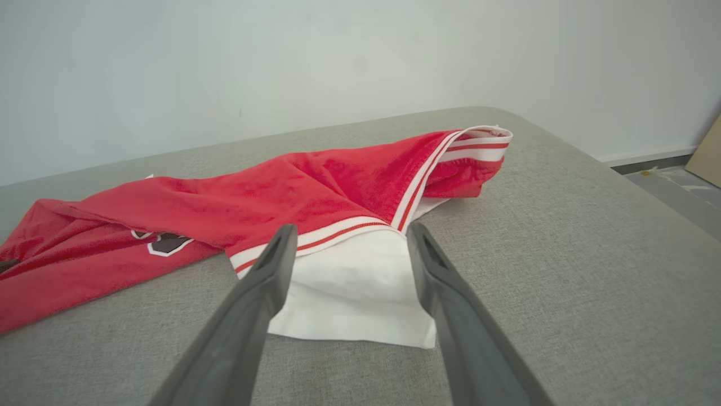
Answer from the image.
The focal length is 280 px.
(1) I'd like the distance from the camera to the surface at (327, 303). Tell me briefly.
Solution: The z-distance from the camera to the surface at (327, 303) is 7.1 in.
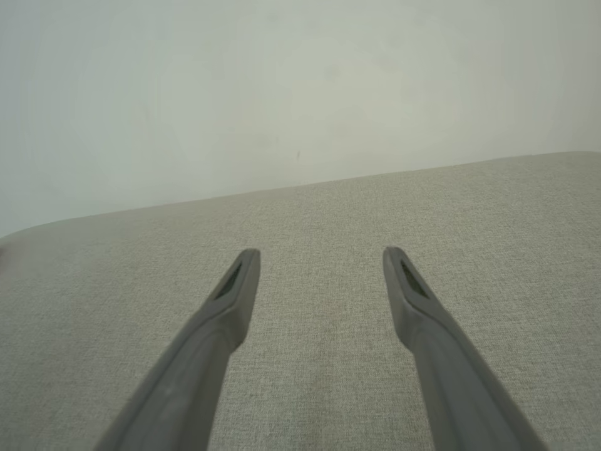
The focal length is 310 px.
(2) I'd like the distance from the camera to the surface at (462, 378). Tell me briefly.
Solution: The z-distance from the camera to the surface at (462, 378) is 2.3 in.
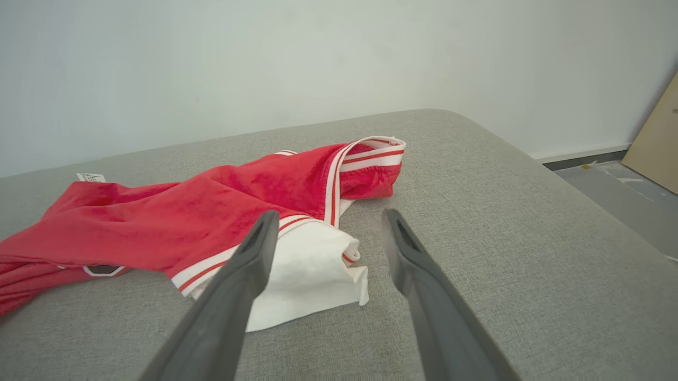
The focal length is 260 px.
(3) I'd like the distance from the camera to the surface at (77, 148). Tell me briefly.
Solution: The z-distance from the camera to the surface at (77, 148) is 21.9 in.
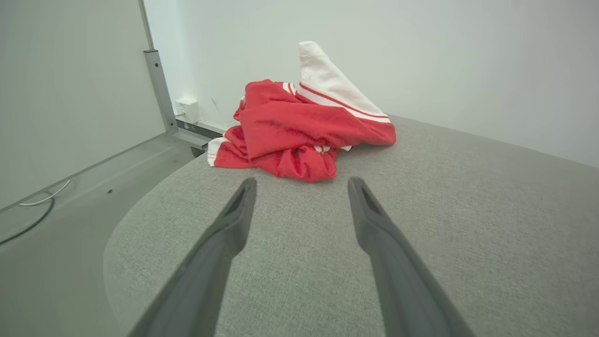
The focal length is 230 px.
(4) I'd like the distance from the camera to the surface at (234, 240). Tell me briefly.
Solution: The z-distance from the camera to the surface at (234, 240) is 3.2 in.
